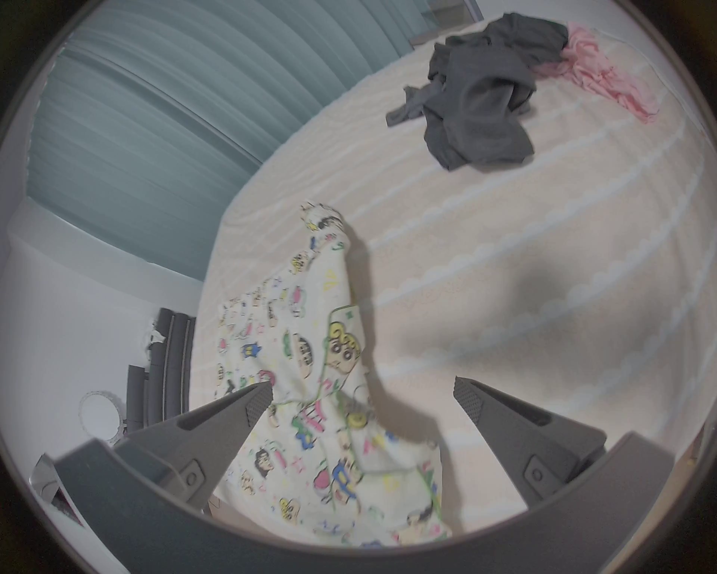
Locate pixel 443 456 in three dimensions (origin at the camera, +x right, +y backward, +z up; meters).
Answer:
(0.076, -0.128, -0.149)

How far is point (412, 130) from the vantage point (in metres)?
0.300

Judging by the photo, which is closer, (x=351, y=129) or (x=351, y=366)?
(x=351, y=366)

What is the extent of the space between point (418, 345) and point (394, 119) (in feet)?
1.445

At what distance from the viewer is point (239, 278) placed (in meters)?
0.494

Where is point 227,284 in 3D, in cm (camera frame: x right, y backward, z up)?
(-41.9, -54.8, 0.8)

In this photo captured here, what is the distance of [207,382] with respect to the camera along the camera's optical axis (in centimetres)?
44.3

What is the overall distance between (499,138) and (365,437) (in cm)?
31.2

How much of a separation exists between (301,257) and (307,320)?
5.52 inches

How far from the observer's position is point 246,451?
0.835 ft

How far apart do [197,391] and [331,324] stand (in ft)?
2.247

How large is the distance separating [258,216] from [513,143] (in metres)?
0.677

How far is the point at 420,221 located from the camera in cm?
22.5

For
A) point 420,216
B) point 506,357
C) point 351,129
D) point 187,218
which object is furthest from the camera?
point 187,218

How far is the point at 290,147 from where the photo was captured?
74.1cm

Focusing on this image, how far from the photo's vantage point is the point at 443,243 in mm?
199

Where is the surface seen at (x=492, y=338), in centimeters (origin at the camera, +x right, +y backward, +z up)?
(11.7, -14.4, -4.4)

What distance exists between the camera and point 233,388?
0.324 metres

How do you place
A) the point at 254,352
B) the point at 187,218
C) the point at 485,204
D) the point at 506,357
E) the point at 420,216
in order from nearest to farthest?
the point at 506,357 < the point at 485,204 < the point at 420,216 < the point at 254,352 < the point at 187,218

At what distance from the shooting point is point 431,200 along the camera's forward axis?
0.226m

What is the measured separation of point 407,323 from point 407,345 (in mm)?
23

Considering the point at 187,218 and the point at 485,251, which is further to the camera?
the point at 187,218

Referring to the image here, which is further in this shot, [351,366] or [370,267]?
[370,267]
